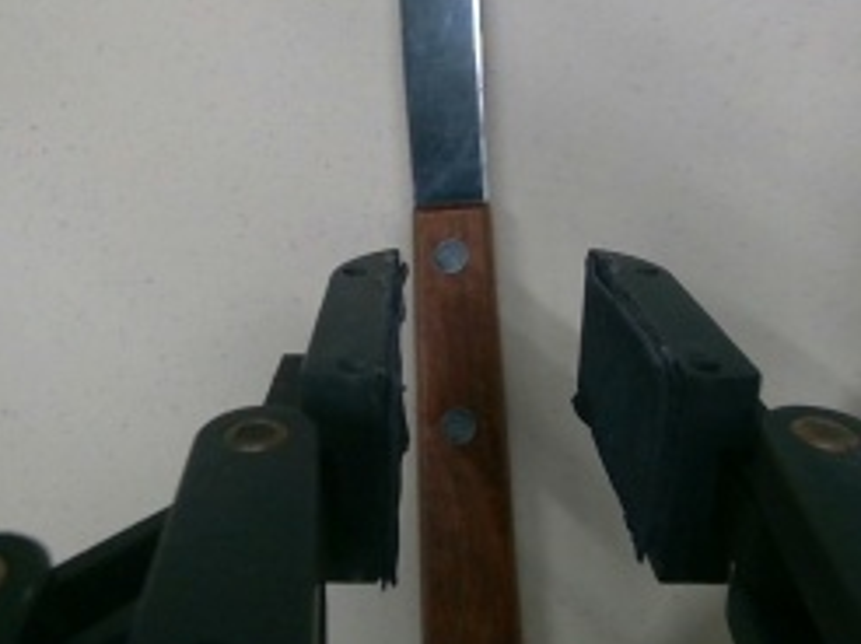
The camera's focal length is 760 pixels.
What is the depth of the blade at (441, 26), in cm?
14.4
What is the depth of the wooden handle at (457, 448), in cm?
12.1
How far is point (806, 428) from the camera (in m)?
0.07
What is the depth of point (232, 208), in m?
0.14
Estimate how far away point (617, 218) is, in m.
0.13
